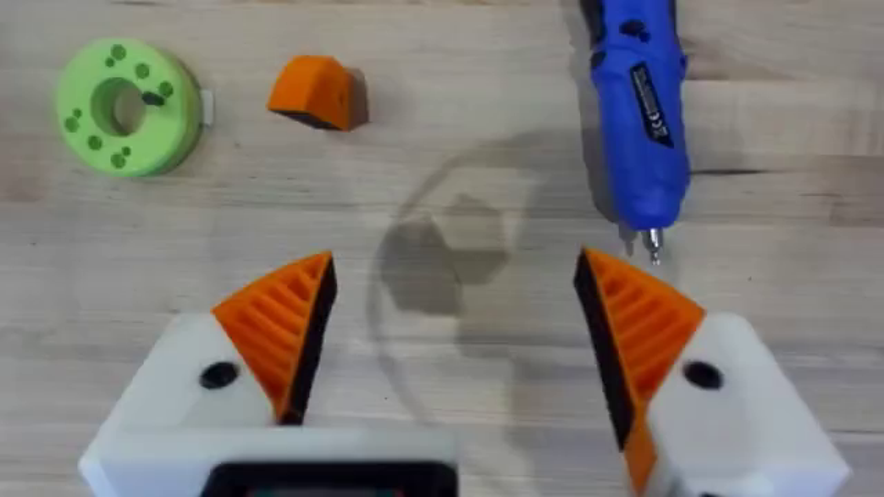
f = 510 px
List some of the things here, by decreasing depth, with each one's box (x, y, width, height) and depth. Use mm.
- green tape roll: [55, 39, 147, 138], 325 mm
- blue electric screwdriver: [582, 0, 107, 264], 285 mm
- orange plastic block: [267, 55, 85, 76], 266 mm

